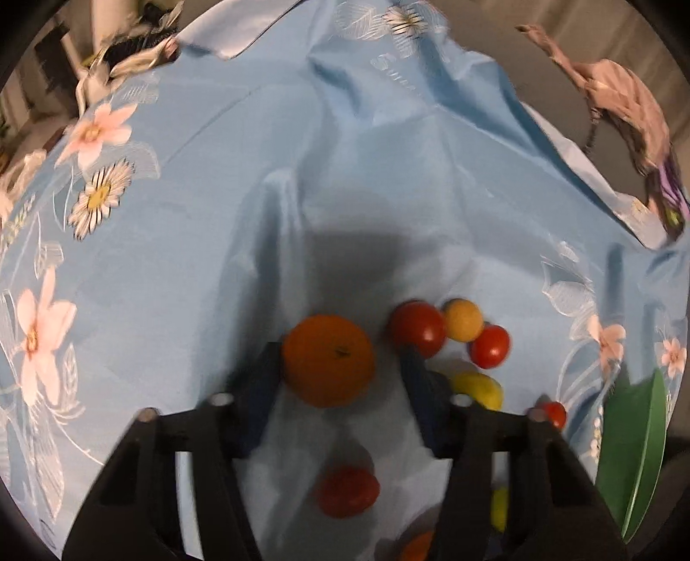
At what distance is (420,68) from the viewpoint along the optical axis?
0.853 ft

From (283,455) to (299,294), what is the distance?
0.08m

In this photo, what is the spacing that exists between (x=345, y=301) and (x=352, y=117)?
0.17 m

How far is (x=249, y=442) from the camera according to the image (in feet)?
0.21

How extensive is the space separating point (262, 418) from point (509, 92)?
438mm

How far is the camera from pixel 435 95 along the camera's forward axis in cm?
29.0

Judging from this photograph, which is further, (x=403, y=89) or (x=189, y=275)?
(x=403, y=89)

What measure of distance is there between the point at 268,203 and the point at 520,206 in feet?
0.83

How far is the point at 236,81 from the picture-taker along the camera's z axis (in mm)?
205

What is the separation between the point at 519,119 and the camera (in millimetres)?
279

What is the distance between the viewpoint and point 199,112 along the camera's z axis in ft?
0.57

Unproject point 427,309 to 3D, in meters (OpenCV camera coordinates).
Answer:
(0.040, 0.013, 0.127)

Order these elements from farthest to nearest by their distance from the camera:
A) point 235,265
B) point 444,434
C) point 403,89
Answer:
point 403,89
point 235,265
point 444,434

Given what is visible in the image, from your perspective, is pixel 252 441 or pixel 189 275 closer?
pixel 252 441

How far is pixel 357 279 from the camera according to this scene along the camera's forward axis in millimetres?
135

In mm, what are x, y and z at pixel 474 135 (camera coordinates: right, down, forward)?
(168, -193, 279)

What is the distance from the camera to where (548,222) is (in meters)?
0.24
